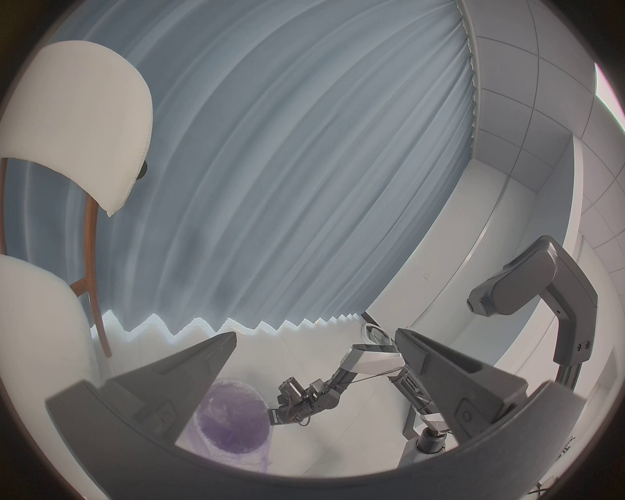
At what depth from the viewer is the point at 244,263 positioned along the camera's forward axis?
627 millimetres

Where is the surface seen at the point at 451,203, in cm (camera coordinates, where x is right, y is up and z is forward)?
(174.4, 58.5, 170.1)

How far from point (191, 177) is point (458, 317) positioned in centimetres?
246.0

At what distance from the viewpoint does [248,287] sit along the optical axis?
744 millimetres

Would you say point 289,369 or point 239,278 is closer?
point 239,278

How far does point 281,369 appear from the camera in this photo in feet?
2.626

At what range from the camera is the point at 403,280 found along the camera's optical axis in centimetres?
192.3

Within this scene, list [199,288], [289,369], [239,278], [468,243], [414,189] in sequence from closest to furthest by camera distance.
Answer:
[199,288] < [239,278] < [289,369] < [414,189] < [468,243]

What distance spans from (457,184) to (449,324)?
5.696 feet

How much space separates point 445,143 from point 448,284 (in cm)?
150.4

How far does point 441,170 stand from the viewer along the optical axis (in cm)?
112.7

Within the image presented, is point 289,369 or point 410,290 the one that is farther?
point 410,290

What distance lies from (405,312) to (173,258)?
2.234 meters

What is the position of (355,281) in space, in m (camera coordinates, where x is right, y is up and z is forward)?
(0.330, -0.238, 1.259)

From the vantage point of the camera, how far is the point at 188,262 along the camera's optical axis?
19.45 inches

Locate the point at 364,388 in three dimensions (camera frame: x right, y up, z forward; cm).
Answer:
(37.0, -99.3, 97.0)

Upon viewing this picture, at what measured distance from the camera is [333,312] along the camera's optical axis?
1398 mm

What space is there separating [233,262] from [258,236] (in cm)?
14.5

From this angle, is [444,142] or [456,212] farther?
[456,212]

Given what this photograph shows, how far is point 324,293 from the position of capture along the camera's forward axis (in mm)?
1123

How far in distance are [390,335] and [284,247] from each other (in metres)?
1.904

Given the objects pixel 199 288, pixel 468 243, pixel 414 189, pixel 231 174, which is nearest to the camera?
pixel 231 174

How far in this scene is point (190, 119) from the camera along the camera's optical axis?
24.6 centimetres
